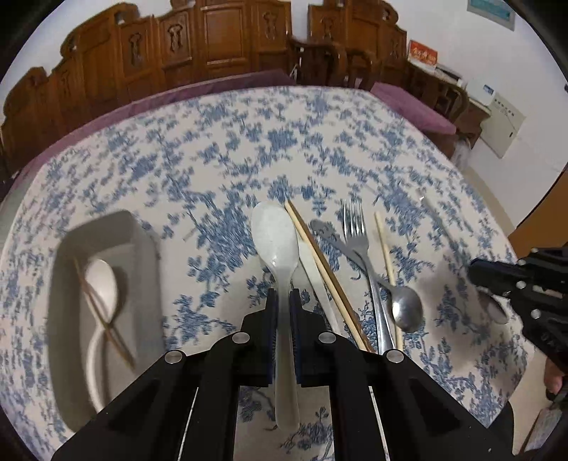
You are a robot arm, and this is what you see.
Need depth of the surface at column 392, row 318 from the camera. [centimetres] 18.5 centimetres
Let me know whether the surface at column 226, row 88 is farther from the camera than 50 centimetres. yes
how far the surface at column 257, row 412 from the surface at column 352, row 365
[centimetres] 13.0 centimetres
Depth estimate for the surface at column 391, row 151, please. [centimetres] 33.8 centimetres
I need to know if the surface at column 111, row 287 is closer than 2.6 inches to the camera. no
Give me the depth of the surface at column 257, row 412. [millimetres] 137 millimetres
